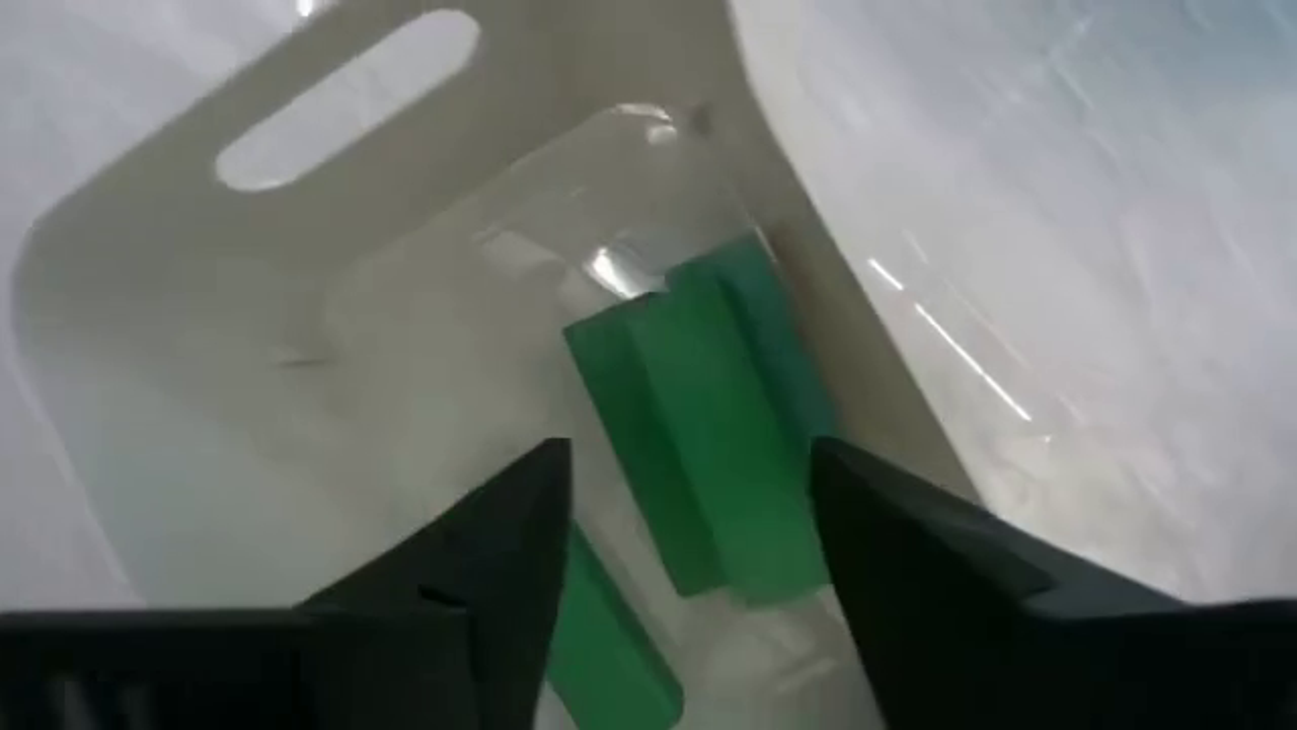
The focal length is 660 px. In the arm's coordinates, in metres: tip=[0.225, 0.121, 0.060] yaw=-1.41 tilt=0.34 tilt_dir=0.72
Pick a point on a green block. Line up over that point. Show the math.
Green block: pixel (615, 682)
Spot straight below the gripper: (723, 427)
Error right in the picture ≈ -0.027 m
Error up in the picture ≈ -0.069 m
Picture right, in the arm's axes = (cos(yaw), sin(yaw)) = (cos(-1.41), sin(-1.41)) = (0.160, -0.987)
Picture up, in the arm's axes = (-sin(yaw), cos(yaw)) = (0.987, 0.160)
Move = error right × picture right + error up × picture up = -0.027 × (0.160, -0.987) + (-0.069) × (0.987, 0.160) = (-0.072, 0.016) m
Goal = tip + move = (0.225, 0.121) + (-0.072, 0.016) = (0.153, 0.137) m
Distance to move = √((-0.072)² + 0.016²) = 0.074 m
Lined up before the move (within 0.02 m)? 0.074 ≥ 0.02, so no
